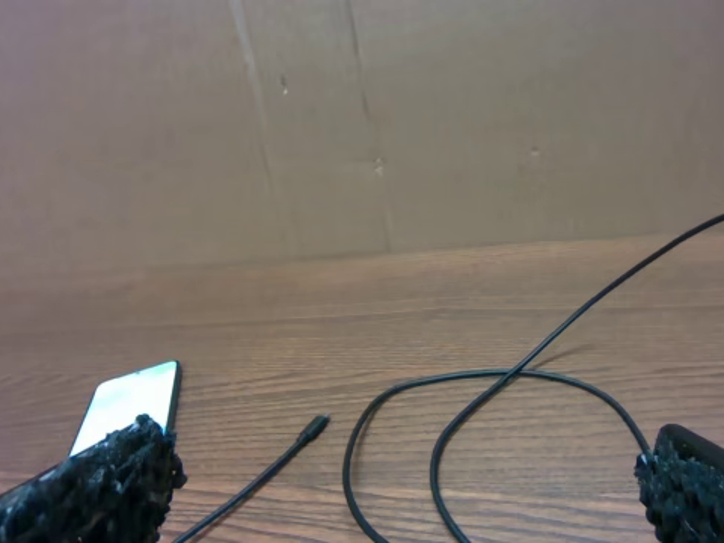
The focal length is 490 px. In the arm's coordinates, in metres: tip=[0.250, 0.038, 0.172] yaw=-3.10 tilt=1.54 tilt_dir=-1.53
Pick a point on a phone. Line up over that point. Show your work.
Phone: pixel (141, 392)
Going straight down, the gripper lands: below the image
Offset right in the image ≈ -0.275 m
Offset up in the image ≈ 0.268 m
Image right, in the arm's axes = (cos(yaw), sin(yaw)) = (cos(-3.10), sin(-3.10)) = (-0.999, -0.042)
Image up, in the arm's axes = (-sin(yaw), cos(yaw)) = (0.042, -0.999)
Move = offset right * image right + offset up * image up = -0.275 * (-0.999, -0.042) + 0.268 * (0.042, -0.999) = (0.286, -0.256) m
Goal = tip + move = (0.250, 0.038) + (0.286, -0.256) = (0.536, -0.218) m
Distance to move = sqrt(0.286^2 + (-0.256)^2) = 0.384 m
Lined up already (within 0.02 m)? 0.384 >= 0.02, so no
